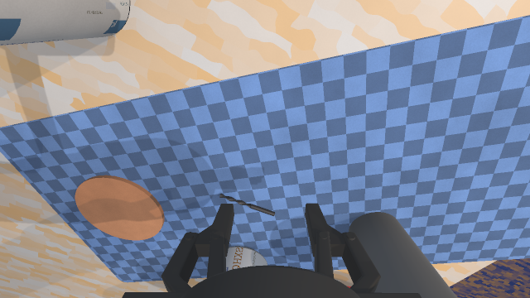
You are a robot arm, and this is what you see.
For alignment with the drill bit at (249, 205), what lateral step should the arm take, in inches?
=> Left 0.7 in
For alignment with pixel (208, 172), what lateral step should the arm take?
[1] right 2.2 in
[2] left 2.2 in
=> [2]
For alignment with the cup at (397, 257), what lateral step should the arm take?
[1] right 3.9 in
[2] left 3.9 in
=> [1]
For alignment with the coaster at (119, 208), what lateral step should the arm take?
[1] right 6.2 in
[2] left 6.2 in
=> [2]
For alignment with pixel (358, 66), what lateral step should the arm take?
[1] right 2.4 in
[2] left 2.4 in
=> [1]
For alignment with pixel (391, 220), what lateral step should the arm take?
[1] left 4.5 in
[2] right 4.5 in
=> [2]
